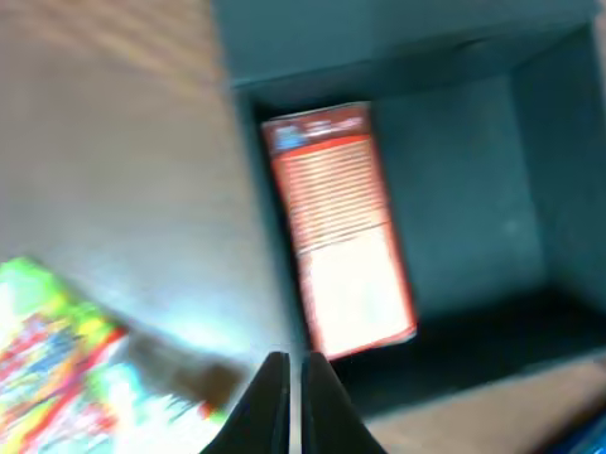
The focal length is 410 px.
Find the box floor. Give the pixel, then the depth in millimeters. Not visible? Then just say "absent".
(461, 208), 295 mm
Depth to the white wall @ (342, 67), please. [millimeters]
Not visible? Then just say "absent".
absent
